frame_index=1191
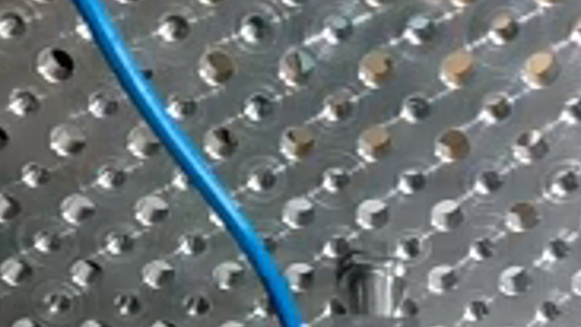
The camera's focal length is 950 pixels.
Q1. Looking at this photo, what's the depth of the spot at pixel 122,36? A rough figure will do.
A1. About 10 inches

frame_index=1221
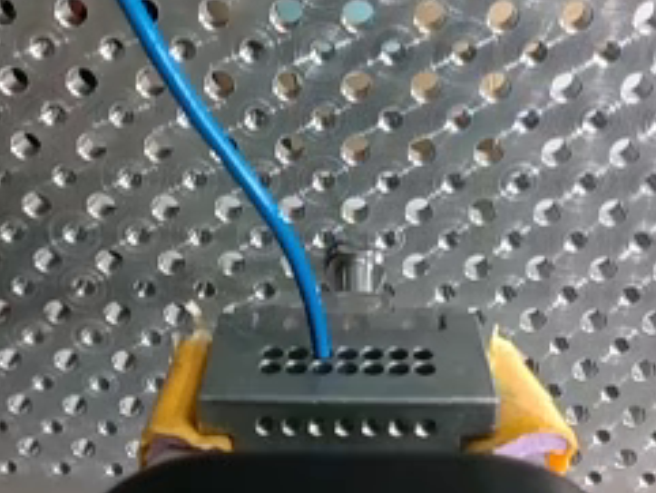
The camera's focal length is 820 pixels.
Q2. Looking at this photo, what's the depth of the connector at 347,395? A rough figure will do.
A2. About 4 inches

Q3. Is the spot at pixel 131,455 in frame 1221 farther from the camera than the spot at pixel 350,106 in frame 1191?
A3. Yes

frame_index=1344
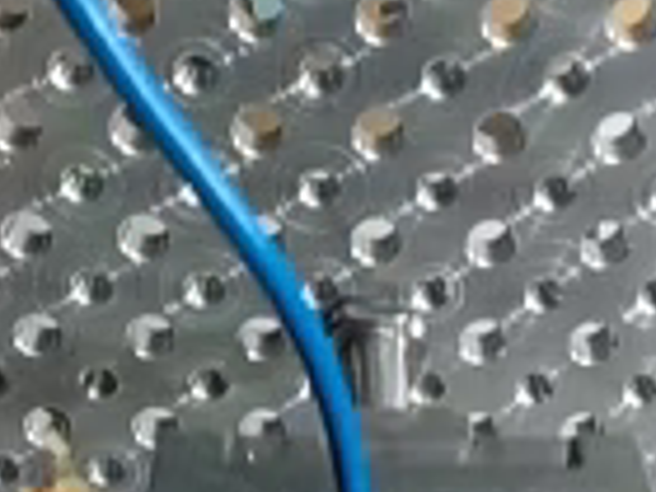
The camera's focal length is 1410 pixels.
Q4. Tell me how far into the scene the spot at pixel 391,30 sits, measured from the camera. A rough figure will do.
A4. About 9 inches

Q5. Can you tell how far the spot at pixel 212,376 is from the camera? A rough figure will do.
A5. About 10 inches

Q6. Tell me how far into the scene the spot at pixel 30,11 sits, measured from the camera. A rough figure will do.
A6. About 9 inches

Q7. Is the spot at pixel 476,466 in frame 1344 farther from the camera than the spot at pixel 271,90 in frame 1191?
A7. No

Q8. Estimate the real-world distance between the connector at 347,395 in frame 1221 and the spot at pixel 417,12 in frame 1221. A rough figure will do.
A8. About 6 inches

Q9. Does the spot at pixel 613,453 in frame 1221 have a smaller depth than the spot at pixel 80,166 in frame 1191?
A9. No

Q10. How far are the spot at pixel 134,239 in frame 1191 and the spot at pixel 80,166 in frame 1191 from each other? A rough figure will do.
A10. About 1 inch

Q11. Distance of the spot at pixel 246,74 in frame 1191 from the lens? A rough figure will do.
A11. About 10 inches

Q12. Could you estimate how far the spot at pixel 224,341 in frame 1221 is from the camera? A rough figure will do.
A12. About 5 inches

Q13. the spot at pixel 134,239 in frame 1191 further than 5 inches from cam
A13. Yes

